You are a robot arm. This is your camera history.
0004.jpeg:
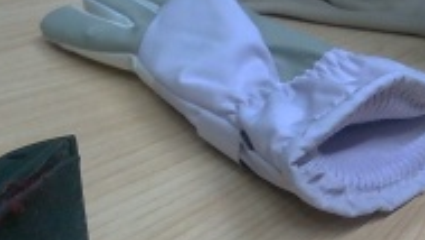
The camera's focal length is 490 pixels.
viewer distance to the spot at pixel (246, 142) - 186 mm
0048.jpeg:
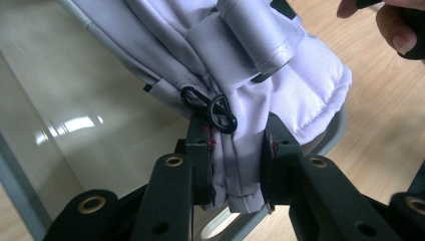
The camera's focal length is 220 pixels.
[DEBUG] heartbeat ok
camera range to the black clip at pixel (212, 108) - 87 mm
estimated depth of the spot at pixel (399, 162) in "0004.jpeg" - 189 mm
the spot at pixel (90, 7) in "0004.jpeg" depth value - 322 mm
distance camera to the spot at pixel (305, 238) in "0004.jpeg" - 175 mm
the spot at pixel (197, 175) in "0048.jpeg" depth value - 80 mm
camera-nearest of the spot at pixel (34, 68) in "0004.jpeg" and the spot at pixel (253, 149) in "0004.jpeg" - the spot at pixel (253, 149) in "0004.jpeg"
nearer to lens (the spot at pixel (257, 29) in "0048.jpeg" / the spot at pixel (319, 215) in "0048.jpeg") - the spot at pixel (319, 215) in "0048.jpeg"
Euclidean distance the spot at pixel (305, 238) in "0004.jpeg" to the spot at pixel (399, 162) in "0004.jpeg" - 51 mm
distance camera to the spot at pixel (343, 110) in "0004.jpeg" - 166 mm
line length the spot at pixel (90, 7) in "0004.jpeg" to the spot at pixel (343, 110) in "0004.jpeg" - 208 mm
